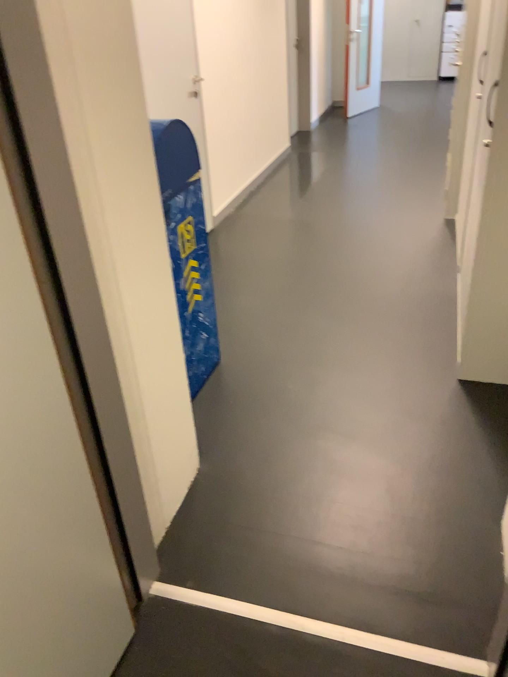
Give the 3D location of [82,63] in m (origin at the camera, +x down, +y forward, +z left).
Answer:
(-0.53, 1.12, 0.34)

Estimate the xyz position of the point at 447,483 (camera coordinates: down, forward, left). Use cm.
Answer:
(51, 188, -65)

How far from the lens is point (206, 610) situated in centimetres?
153

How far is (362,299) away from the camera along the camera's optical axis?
121 inches

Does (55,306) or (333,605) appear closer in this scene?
(55,306)

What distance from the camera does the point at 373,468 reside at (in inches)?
77.6

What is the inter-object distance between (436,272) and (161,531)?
2.32 metres

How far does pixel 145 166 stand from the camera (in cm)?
139

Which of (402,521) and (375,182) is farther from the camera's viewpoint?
(375,182)

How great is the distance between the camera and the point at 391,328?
9.18ft

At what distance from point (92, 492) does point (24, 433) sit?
11.1 inches

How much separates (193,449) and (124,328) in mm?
688

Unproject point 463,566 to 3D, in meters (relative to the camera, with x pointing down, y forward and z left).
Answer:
(0.67, 1.61, -0.60)

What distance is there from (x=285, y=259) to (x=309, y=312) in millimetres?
744

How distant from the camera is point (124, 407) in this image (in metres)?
1.37

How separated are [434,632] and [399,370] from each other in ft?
3.98

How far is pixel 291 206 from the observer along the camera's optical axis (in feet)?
14.9

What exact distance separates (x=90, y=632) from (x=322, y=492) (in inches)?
34.6

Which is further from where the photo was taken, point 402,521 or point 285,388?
point 285,388

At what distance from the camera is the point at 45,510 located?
1057 millimetres

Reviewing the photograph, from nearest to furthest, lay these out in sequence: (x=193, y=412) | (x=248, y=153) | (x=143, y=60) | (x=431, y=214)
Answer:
(x=193, y=412), (x=143, y=60), (x=431, y=214), (x=248, y=153)

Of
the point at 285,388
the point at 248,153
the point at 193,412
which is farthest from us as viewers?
the point at 248,153

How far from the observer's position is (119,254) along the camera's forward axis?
1.34 m
